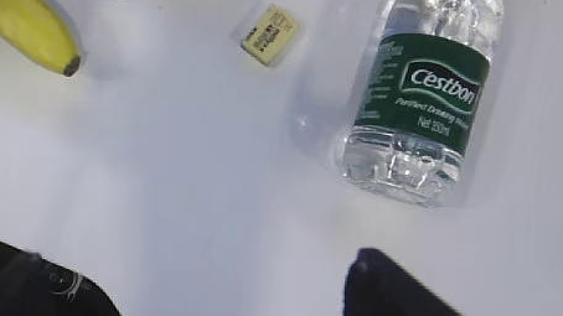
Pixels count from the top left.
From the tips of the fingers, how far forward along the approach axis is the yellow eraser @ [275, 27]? About 265 mm.
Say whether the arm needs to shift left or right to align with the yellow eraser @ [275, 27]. Right.
